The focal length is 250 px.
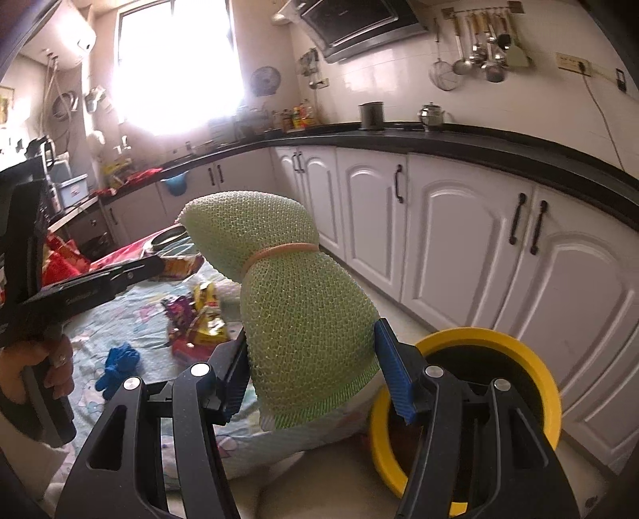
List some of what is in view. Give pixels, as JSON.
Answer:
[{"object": "green foam net sleeve", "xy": [295, 295]}, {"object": "bin", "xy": [531, 359]}, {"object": "rubber band", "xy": [279, 251]}]

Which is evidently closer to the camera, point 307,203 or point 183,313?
point 183,313

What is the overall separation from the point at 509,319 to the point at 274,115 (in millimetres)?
2238

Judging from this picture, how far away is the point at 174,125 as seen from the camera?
1601 mm

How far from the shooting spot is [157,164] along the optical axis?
1.651 metres

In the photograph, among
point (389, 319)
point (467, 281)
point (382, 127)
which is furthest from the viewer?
point (382, 127)

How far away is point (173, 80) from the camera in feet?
4.611

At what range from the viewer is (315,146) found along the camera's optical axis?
3.590ft

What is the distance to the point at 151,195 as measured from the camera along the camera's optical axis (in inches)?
51.33

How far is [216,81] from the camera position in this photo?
5.220 feet

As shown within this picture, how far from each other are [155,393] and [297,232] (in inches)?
3.92

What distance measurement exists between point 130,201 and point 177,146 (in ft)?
2.437

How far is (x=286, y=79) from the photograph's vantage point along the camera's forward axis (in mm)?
1818

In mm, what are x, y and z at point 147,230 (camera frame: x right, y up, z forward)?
(-1161, 219, 1377)

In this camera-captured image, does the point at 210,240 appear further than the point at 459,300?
No

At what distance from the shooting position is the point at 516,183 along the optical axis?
38.6 centimetres

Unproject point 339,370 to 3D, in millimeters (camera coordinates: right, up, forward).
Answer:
(9, -45, 95)

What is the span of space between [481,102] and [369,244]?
2.840ft
